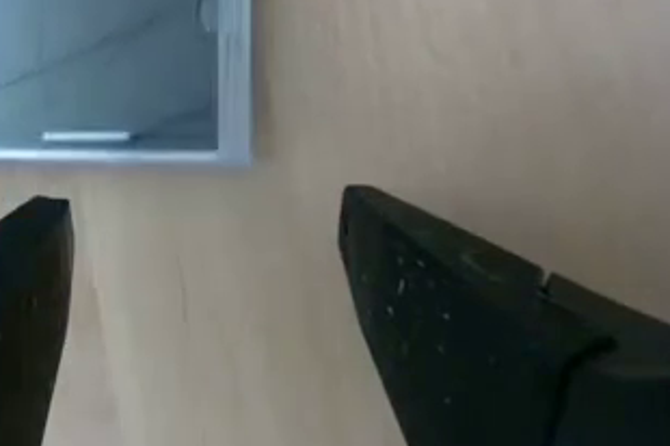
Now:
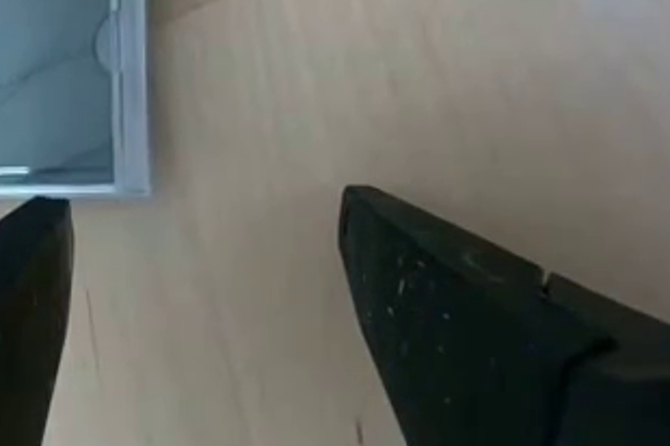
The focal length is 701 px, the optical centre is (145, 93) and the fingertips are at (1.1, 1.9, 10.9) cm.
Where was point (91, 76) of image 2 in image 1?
[193, 40]
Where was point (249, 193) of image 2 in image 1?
[353, 168]
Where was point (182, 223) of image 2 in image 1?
[282, 197]
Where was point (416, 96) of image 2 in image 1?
[538, 74]
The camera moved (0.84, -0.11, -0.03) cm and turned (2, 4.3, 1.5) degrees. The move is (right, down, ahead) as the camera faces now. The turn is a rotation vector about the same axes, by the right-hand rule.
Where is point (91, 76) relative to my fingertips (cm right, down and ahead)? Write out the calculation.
In image 1: (193, 40)
Lens distortion: small
With the camera's turn undone = (193, 40) rotated by (-2, -4.3, -1.5) degrees = (139, 64)
Shift in x = 139 − 91 = 48 px
Pixels from centre = 139 − 145 = -6 px
Depth = (focal length × move right − pixels from centre × move ahead) / shift = (701 × 0.84 − (-6) × (-0.03)) / 48 = (588.84 − 0.18) / 48 = 588.66 / 48 = 12.3 cm
Right of the camera = (x − centre x) × depth / focal length = (91 − 145) × 12.3 / 701 = -0.9 cm
Down from the camera = (y − centre y) × depth / focal length = (76 − 93) × 12.3 / 701 = -0.3 cm
From the fingertips = (right, down, depth) − fingertips = (-0.9, -0.3, 12.3) − (1.1, 1.9, 10.9) = (-2.0, -2.2, 1.4) cm
Is that point where the fingertips would close? no
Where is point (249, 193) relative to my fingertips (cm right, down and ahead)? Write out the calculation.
In image 1: (353, 168)
Lens distortion: small
With the camera's turn undone = (353, 168) rotated by (-2, -4.3, -1.5) degrees = (300, 186)
Shift in x = 300 − 249 = 51 px
Pixels from centre = 300 − 145 = 155 px
Depth = (focal length × move right − pixels from centre × move ahead) / shift = (701 × 0.84 − 155 × (-0.03)) / 51 = (588.84 − (-4.65)) / 51 = 593.49 / 51 = 11.6 cm
Right of the camera = (x − centre x) × depth / focal length = (249 − 145) × 11.6 / 701 = 1.7 cm
Down from the camera = (y − centre y) × depth / focal length = (193 − 93) × 11.6 / 701 = 1.7 cm
From the fingertips = (right, down, depth) − fingertips = (1.7, 1.7, 11.6) − (1.1, 1.9, 10.9) = (0.6, -0.2, 0.7) cm
Is that point where the fingertips would close? maybe
